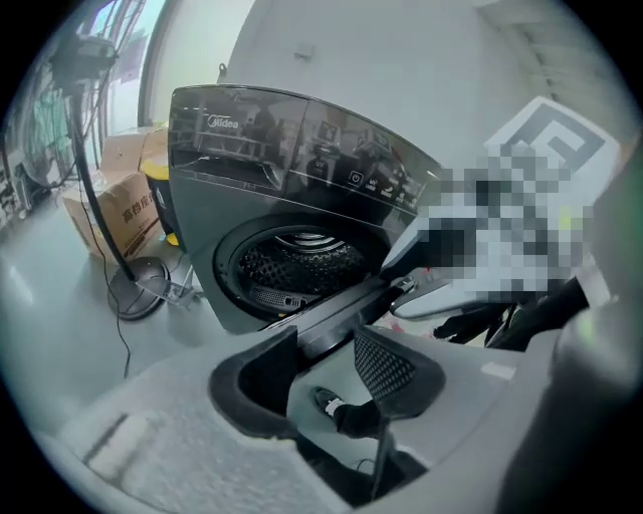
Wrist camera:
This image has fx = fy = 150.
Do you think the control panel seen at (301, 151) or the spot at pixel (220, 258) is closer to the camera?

The control panel seen at (301, 151) is nearer the lens.

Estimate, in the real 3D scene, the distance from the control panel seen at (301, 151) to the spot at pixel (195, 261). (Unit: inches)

It's about 13.4 in.

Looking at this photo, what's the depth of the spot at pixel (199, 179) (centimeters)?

Around 17.5 cm.

